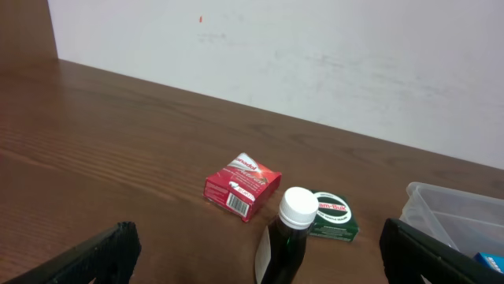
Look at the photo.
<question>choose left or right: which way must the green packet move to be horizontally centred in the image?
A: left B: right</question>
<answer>A</answer>
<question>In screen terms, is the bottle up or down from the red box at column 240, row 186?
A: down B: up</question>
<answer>A</answer>
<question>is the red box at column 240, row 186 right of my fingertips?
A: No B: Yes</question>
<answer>A</answer>
